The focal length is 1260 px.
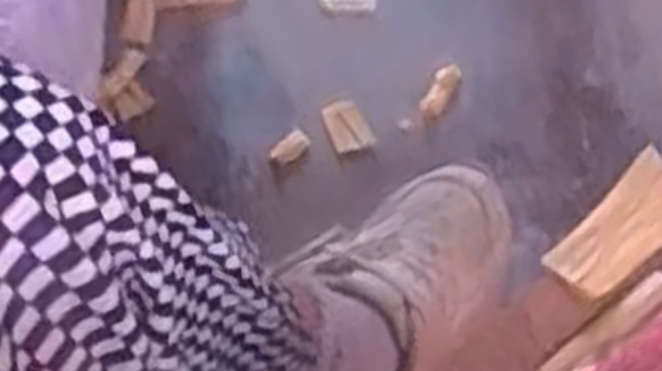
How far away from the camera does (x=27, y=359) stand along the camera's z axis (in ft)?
1.224

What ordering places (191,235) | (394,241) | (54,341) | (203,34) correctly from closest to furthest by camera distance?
(54,341), (191,235), (394,241), (203,34)

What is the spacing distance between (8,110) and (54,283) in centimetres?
5.0

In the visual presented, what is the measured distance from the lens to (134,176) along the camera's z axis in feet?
1.423

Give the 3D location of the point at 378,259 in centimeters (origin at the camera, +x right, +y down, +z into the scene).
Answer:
(2.7, 4.2, 72.4)

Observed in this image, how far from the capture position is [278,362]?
0.570 m

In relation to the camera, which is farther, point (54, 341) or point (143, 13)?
point (143, 13)

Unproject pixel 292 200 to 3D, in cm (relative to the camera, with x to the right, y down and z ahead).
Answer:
(-2.6, 1.0, 86.7)

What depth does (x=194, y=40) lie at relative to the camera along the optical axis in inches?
36.77

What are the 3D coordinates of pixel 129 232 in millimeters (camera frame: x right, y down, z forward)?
(-61, 14, 391)

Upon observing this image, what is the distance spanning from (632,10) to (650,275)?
52.5 cm

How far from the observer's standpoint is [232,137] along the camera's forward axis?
35.41 inches

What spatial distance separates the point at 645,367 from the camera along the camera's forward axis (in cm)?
42.2

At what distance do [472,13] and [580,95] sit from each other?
0.120m

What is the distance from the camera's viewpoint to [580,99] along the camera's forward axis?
913mm

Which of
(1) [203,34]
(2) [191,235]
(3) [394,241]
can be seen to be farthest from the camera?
(1) [203,34]

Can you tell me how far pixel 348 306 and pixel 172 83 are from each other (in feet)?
1.060

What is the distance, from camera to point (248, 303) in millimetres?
521

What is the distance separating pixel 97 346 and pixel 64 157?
61 mm

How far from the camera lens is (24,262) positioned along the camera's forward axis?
0.360 m

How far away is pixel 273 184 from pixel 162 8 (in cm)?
17.0

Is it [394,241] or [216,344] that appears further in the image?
[394,241]

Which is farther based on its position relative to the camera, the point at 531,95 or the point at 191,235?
the point at 531,95
